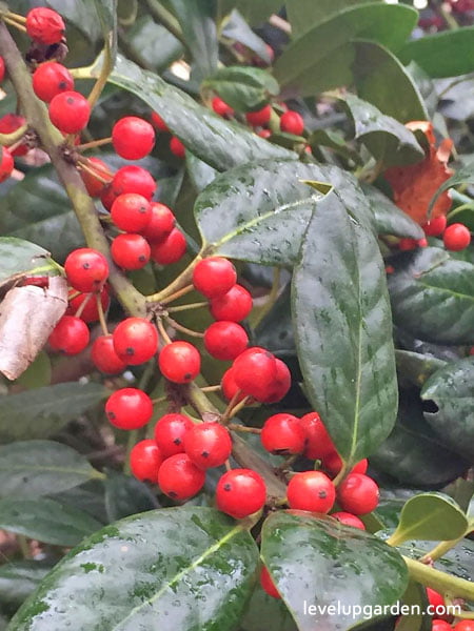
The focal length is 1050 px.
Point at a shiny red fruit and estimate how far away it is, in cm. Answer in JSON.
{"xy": [240, 493], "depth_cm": 18.3}
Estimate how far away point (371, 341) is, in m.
0.200
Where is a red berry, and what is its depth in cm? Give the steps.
Position in the image: (255, 371)
Endpoints: (255, 346), (257, 400)
Apparent size = √((257 − 255)² + (400 − 346)²) = 54 px
Real size ≈ 1.0 cm
Depth = focal length × real size ÷ apparent size = 1050 × 1.0 ÷ 54 = 19.4 cm
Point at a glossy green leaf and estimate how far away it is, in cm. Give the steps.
Position in the image: (346, 330)
Endpoints: (329, 196), (360, 459)
Apparent size = √((360 − 329)² + (459 − 196)²) = 265 px
Real size ≈ 4.9 cm
Depth = focal length × real size ÷ apparent size = 1050 × 4.9 ÷ 265 = 19.4 cm
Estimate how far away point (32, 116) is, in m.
0.225
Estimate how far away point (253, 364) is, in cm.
19.6
